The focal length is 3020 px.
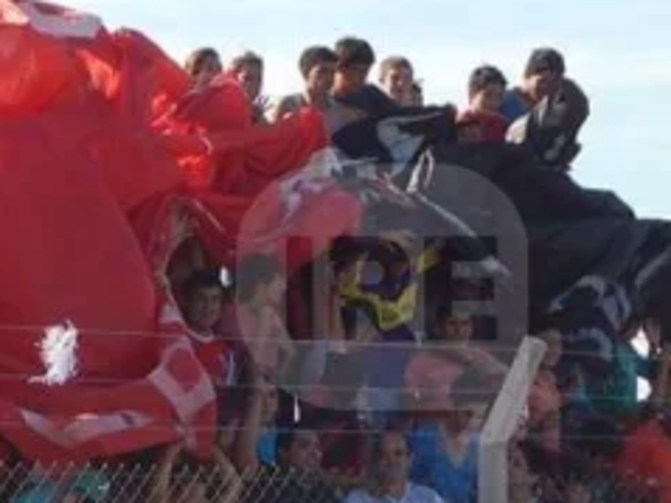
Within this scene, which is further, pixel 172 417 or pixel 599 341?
pixel 599 341

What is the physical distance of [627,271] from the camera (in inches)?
529

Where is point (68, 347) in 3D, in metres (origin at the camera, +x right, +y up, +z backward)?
(-0.98, -0.35, -11.13)

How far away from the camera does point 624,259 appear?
43.9 feet

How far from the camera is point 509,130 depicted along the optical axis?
14056 millimetres

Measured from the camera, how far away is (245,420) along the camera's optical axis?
1176 cm

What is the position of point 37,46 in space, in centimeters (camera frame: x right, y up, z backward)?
(-116, 80, -1180)

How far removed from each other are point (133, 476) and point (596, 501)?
2.38m

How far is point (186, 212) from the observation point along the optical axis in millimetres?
12073

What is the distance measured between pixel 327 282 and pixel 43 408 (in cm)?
170

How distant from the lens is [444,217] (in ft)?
42.0

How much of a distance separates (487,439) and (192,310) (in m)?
1.65

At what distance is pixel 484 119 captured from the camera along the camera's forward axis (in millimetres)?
14027

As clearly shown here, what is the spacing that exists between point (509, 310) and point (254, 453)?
6.23ft

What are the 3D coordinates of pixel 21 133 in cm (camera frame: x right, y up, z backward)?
(-119, 45, -1146)

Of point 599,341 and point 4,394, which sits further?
point 599,341

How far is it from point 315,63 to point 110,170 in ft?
7.21

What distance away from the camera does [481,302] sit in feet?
42.9

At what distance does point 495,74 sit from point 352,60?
1.07m

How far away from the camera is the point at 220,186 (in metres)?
12.4
